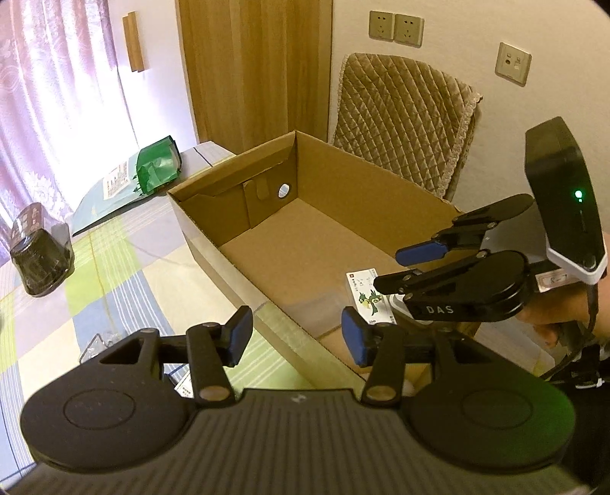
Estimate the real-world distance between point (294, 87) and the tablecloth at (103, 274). 28.2 in.
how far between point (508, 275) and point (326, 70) 35.4 in.
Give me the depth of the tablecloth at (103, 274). 14.8 in.
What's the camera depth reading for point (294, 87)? 30.2 in.
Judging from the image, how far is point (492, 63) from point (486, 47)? 1.7 in.
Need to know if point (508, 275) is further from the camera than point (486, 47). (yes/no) No.
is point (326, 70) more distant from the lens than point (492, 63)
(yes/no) Yes.
